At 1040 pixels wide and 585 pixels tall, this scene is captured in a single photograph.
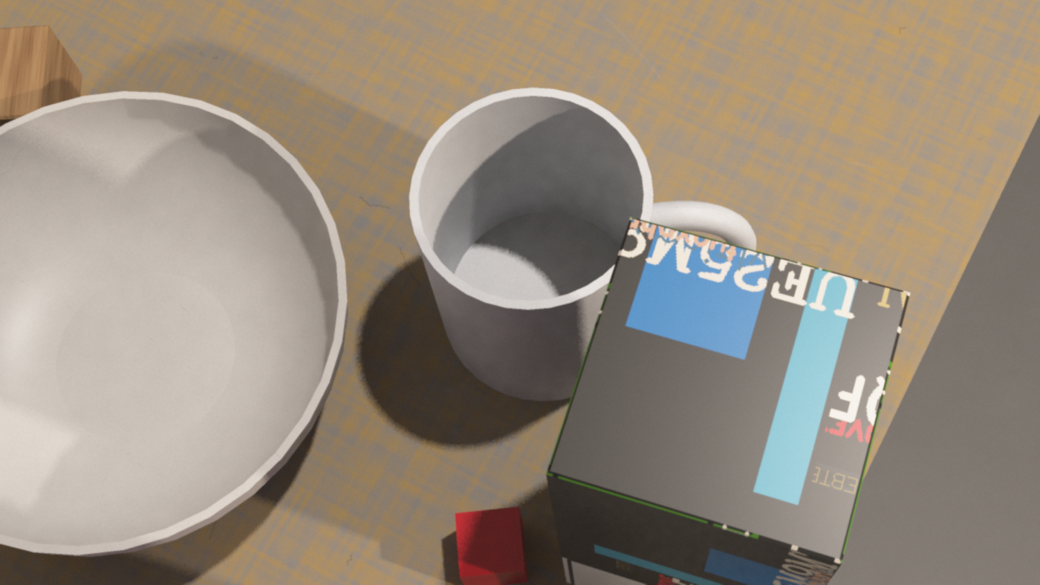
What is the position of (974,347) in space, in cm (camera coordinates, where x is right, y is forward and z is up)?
(43.9, 143.2, -5.3)

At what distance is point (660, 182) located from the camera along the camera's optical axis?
58.8 centimetres

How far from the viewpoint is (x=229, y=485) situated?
53.1 centimetres

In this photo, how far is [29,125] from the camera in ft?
1.82

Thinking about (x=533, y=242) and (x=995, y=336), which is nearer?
(x=533, y=242)

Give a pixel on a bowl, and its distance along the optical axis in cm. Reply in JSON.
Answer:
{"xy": [154, 319], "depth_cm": 57.6}

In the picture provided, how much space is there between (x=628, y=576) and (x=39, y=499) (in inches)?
9.09

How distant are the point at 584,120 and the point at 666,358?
0.539 ft

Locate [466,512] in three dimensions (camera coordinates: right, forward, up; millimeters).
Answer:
(-19, 522, -77)

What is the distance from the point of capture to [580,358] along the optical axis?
20.48 inches

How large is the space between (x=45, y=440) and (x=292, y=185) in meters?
0.13

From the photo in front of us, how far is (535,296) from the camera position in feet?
1.87

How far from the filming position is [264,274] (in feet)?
1.88

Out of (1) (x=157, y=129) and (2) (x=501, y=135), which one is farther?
(1) (x=157, y=129)

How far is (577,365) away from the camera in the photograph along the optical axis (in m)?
0.53

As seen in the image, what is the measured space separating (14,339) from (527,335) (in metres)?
0.21

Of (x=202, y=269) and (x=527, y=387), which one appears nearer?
(x=527, y=387)

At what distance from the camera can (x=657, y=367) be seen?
355 millimetres

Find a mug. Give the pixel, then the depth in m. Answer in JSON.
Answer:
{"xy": [535, 231], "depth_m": 0.580}
